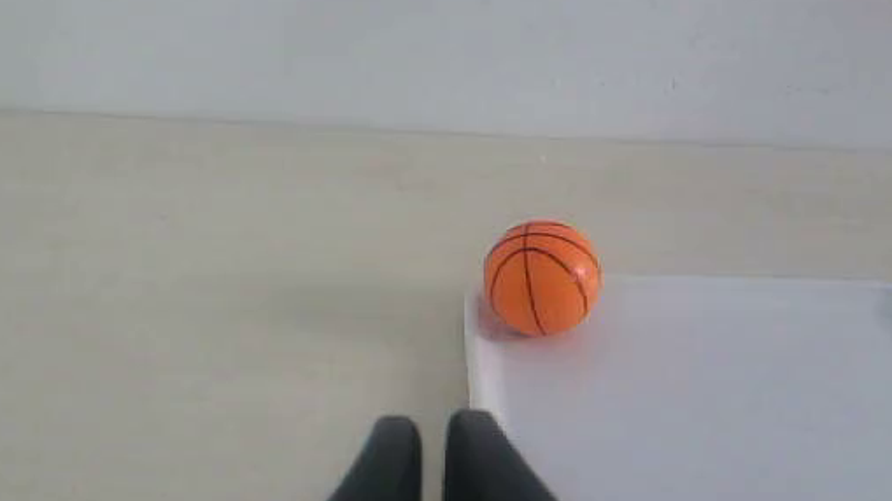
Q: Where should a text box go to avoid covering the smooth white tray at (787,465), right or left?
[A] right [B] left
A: [B] left
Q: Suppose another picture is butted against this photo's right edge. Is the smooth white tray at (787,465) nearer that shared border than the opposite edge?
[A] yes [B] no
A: [A] yes
